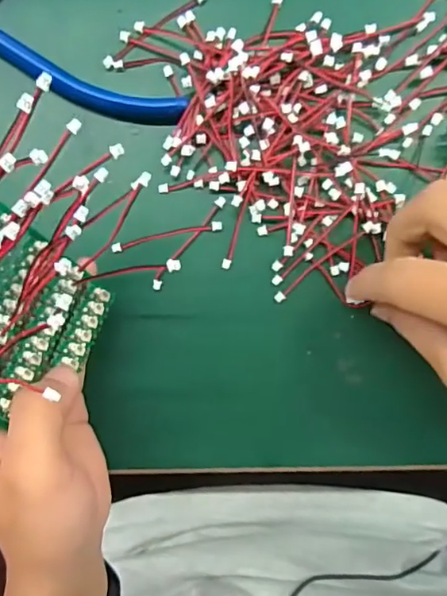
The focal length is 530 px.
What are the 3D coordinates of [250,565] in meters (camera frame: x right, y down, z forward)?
(0.022, 0.213, 0.401)

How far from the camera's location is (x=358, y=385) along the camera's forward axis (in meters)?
0.288

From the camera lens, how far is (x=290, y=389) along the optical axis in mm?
286

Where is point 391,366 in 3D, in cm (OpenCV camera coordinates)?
(8.7, 3.8, 28.7)

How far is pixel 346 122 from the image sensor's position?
0.913ft

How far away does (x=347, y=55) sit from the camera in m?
0.282

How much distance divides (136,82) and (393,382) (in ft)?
0.662

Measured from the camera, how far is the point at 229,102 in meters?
0.271

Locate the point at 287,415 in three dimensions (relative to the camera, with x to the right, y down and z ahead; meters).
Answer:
(0.034, 0.064, 0.286)

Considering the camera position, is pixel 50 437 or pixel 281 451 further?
pixel 281 451

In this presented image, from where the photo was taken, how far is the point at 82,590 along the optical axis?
240 millimetres

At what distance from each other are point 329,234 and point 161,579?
302 mm

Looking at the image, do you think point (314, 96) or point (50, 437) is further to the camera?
point (314, 96)

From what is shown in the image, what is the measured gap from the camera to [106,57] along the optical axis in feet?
0.908

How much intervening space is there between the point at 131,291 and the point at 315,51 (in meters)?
0.143

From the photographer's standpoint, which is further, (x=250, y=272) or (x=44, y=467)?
(x=250, y=272)

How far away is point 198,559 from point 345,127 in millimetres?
325

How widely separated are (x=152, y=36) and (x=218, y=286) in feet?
0.414

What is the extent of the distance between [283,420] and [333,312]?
6.2 cm

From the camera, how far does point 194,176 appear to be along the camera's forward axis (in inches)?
11.05

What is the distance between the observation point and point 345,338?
28.6cm
